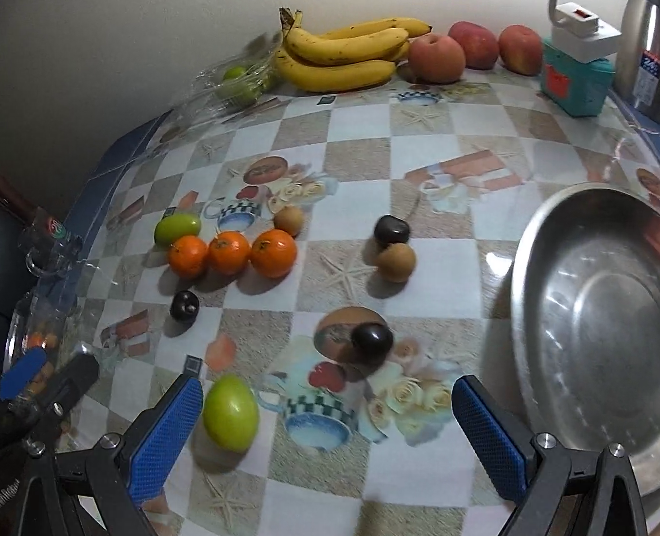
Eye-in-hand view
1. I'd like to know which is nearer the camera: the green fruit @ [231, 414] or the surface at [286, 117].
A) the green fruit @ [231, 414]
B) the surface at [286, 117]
A) the green fruit @ [231, 414]
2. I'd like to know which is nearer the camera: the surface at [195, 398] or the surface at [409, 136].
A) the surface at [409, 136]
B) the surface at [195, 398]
B) the surface at [195, 398]
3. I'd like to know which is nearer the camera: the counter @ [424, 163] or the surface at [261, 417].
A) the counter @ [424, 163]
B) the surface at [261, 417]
B) the surface at [261, 417]
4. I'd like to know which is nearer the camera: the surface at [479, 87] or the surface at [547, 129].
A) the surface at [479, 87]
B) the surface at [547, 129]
B) the surface at [547, 129]
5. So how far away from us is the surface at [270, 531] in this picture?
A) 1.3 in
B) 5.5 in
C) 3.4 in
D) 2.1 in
B) 5.5 in
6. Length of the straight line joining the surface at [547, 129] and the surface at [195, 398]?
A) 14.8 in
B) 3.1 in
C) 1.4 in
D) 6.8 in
A) 14.8 in
